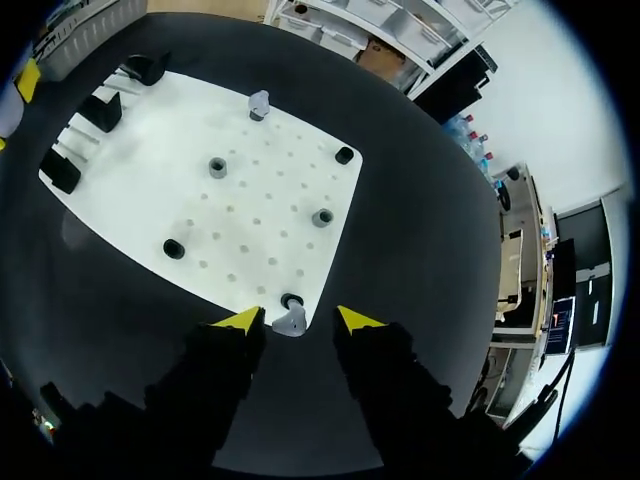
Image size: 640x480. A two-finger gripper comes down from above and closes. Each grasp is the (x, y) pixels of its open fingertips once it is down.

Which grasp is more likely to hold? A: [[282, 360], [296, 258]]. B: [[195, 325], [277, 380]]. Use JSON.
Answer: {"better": "A", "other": "misses"}

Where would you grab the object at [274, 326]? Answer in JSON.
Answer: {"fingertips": [[264, 292], [307, 330]]}

